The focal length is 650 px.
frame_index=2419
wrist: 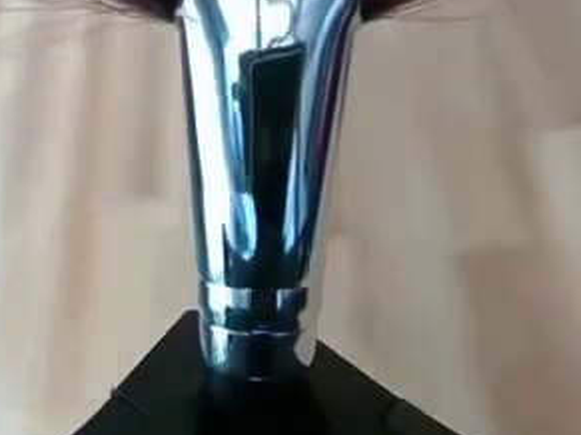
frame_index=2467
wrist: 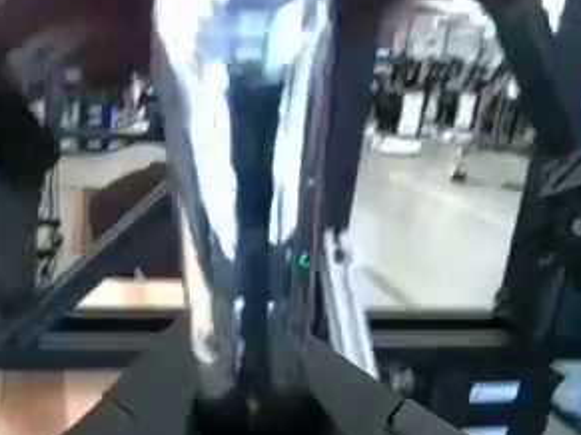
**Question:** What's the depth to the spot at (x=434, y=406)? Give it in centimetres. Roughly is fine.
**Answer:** I'd estimate 58 cm.

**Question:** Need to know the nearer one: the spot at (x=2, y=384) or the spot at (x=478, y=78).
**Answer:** The spot at (x=2, y=384), by the look of it.

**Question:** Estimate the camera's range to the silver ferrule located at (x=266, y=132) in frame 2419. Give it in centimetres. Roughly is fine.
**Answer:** Approximately 7 cm.

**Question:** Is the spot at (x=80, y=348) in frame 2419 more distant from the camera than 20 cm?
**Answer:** Yes.

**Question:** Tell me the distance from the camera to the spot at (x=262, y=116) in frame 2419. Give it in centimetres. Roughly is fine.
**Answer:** 7 cm, roughly.

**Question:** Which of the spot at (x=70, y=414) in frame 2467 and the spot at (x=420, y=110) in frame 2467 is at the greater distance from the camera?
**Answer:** That would be the spot at (x=420, y=110) in frame 2467.

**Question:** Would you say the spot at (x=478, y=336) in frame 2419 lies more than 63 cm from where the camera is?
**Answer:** No.

